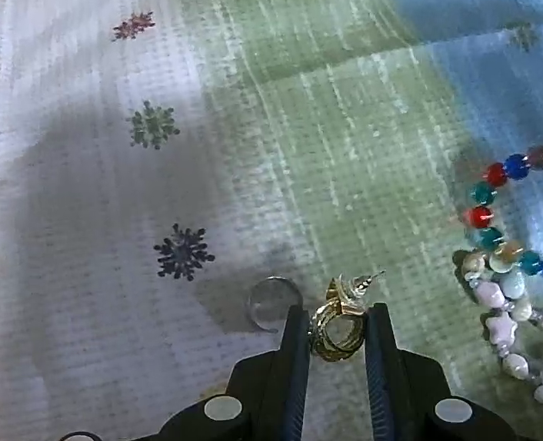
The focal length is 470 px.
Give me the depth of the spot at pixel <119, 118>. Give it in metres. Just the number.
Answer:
0.199
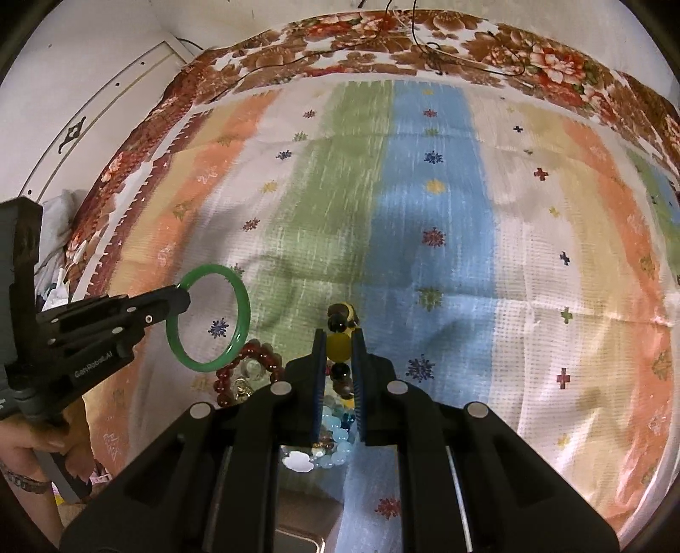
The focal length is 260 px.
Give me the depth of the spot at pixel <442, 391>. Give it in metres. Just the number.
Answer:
0.176
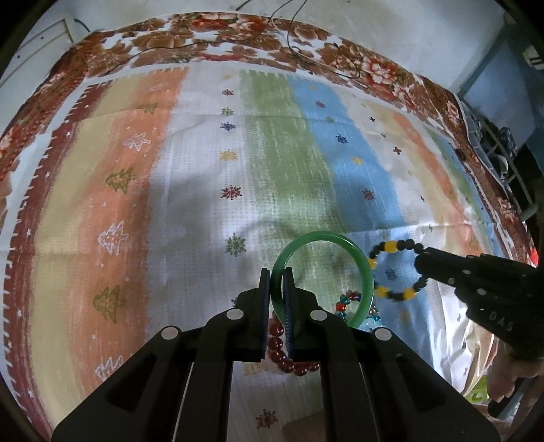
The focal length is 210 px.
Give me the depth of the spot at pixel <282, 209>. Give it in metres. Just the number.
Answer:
0.233
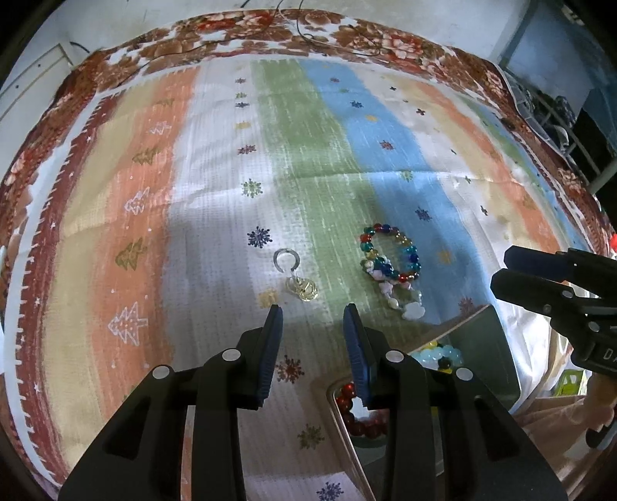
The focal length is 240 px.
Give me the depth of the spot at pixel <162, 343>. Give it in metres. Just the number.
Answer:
0.152
